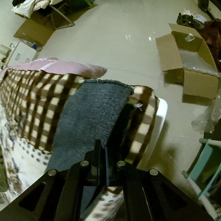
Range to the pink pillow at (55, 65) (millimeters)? About 289 mm
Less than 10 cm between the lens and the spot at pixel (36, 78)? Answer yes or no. No
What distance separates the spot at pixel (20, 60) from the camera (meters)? About 0.969 m
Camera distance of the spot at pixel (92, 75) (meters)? About 0.305 m
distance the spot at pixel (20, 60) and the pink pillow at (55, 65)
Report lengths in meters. About 1.439 m
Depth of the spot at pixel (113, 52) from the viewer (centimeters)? About 85.0 cm
